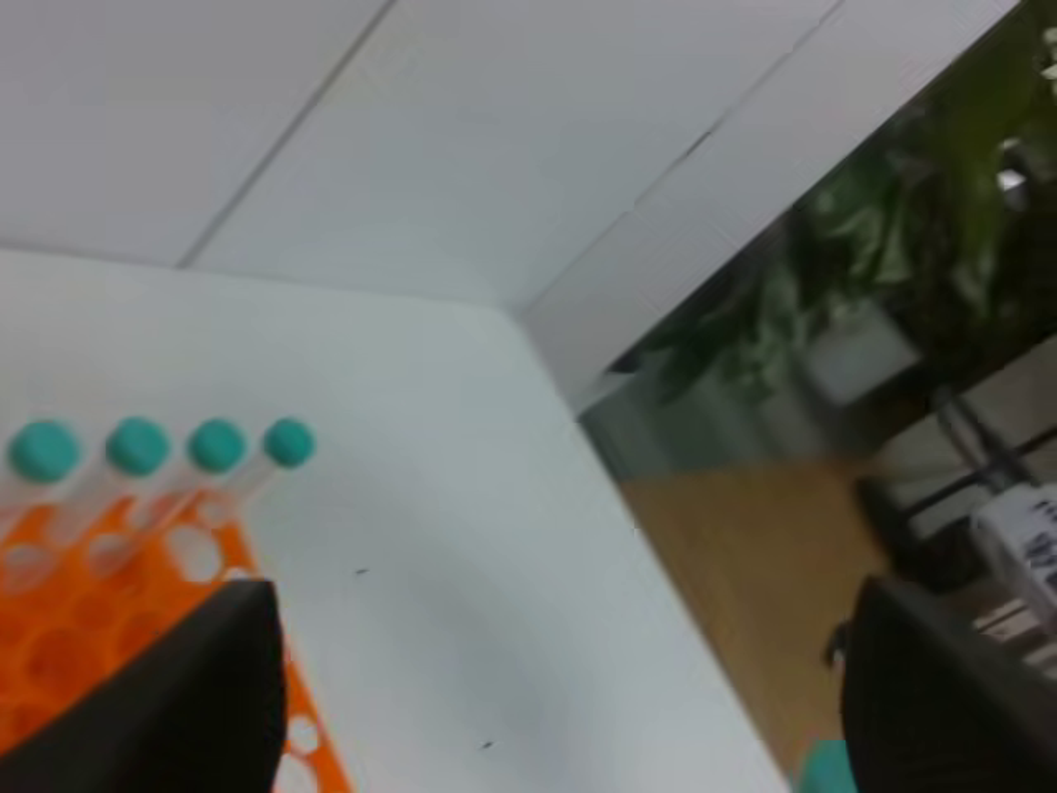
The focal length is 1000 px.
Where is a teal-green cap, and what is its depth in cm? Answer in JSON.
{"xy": [42, 453], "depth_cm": 32.6}
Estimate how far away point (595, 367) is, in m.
1.209
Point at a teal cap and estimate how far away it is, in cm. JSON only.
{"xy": [288, 441], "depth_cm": 41.6}
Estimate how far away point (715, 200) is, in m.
0.962
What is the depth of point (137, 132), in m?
0.513
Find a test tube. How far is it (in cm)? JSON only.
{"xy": [137, 445], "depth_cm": 35.5}
